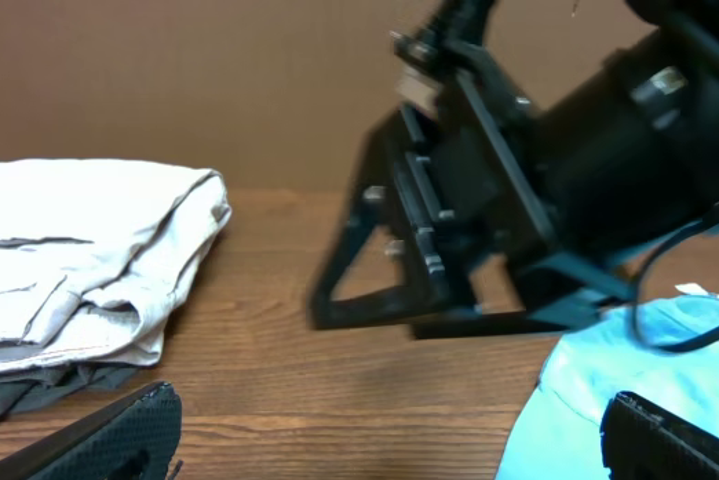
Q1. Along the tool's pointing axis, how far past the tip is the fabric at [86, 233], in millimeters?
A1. 250 mm.

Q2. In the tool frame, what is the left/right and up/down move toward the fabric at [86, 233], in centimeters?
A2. Left: 24 cm, down: 7 cm.

